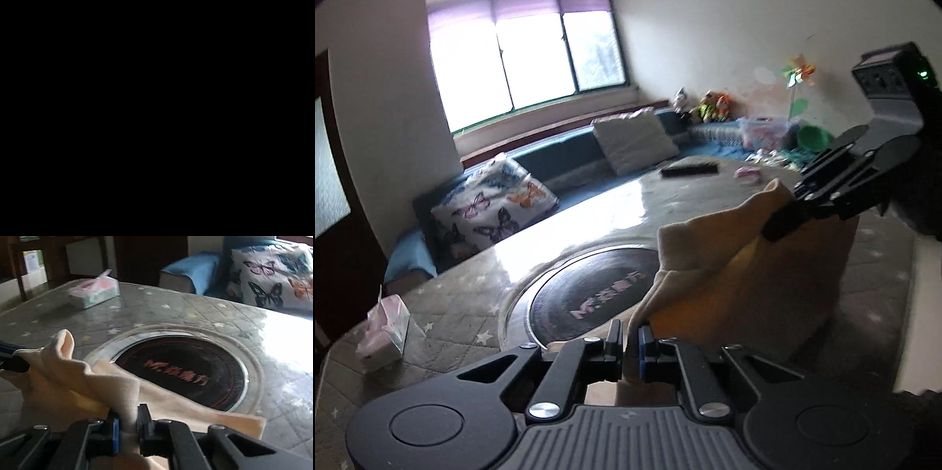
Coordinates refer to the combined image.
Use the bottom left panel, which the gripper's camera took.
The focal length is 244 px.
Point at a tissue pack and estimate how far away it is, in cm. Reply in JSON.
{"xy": [95, 291], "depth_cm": 63.4}
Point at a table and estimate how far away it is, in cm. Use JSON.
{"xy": [292, 386], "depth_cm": 33.0}
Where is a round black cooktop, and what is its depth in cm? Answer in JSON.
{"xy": [187, 373], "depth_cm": 39.3}
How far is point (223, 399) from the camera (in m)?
0.336
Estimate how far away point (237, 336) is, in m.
0.472
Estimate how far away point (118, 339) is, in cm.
50.2
